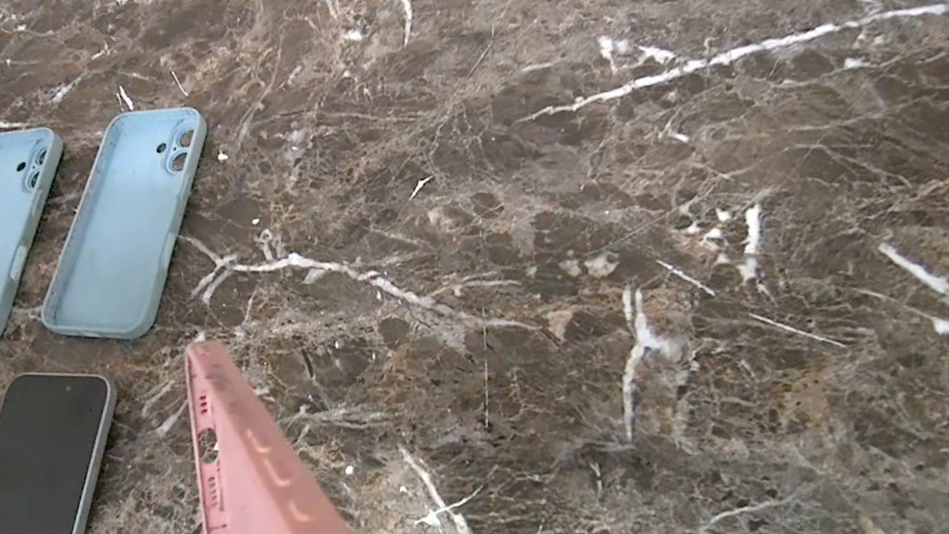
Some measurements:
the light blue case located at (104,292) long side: 15.3 cm
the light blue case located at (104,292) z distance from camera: 39.0 cm
